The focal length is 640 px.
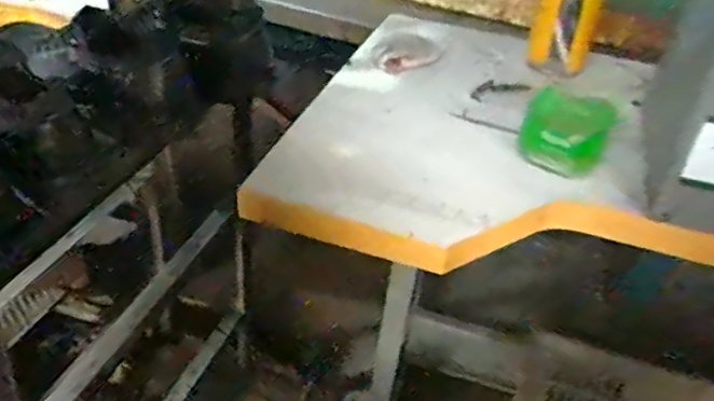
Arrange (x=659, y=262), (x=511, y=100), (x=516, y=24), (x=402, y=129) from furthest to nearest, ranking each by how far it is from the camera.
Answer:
(x=516, y=24) → (x=511, y=100) → (x=402, y=129) → (x=659, y=262)

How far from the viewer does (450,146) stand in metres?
0.76

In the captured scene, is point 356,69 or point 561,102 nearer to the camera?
point 561,102

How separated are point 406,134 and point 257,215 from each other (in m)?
0.22

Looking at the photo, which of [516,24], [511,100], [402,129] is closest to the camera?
[402,129]

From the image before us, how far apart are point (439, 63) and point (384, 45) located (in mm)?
82

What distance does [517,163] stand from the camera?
72.9 centimetres

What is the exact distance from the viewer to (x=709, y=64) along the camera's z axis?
2.428 feet

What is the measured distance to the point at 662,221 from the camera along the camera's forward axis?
66.0 cm

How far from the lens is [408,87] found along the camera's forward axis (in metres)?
0.85

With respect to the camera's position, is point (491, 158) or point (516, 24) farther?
point (516, 24)

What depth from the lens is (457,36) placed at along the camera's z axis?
98.9 cm

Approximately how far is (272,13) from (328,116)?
53.6cm

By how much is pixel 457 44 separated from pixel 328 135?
1.013 ft

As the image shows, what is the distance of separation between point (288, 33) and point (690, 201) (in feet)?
2.15

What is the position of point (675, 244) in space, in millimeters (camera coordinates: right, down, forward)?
(332, 46, 669)

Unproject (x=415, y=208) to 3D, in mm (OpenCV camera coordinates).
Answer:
(61, 8, 669)

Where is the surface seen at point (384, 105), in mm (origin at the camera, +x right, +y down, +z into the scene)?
(35, -122, 823)

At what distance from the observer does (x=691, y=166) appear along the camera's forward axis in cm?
61.4

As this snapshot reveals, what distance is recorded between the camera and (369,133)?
2.579 feet

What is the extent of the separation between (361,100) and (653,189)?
1.183 feet

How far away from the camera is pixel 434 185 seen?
70.7cm

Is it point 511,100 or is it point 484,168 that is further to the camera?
point 511,100
